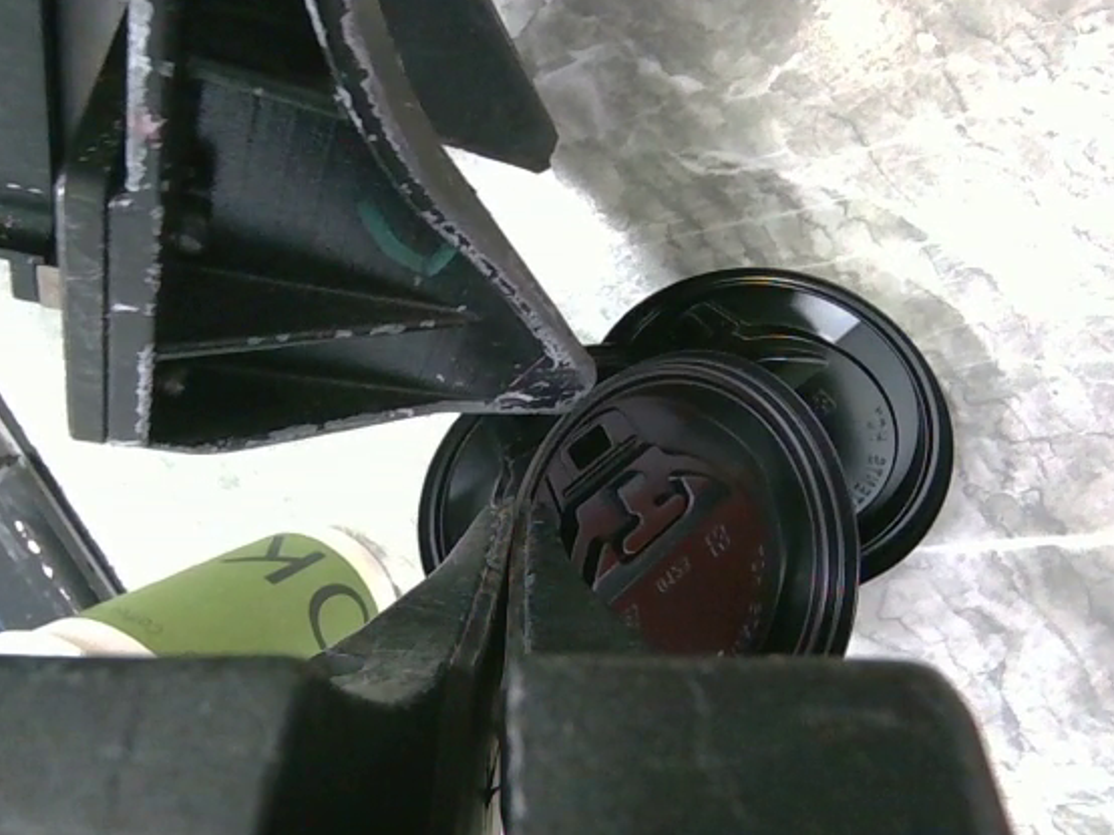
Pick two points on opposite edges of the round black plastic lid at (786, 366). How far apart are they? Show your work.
Real size: about 8.2 cm
Opposite edges: (693, 278), (937, 508)
Apparent size = sqrt((937 - 693)^2 + (508 - 278)^2) = 335 px
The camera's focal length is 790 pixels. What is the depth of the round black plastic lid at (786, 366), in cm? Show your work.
Depth = focal length * real size / apparent size = 790 * 8.2 / 335 = 19.3 cm
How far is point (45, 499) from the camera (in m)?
0.36
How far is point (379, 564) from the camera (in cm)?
28.7
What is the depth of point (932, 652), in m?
0.22
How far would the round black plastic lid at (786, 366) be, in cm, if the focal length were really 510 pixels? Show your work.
Depth = focal length * real size / apparent size = 510 * 8.2 / 335 = 12.5 cm
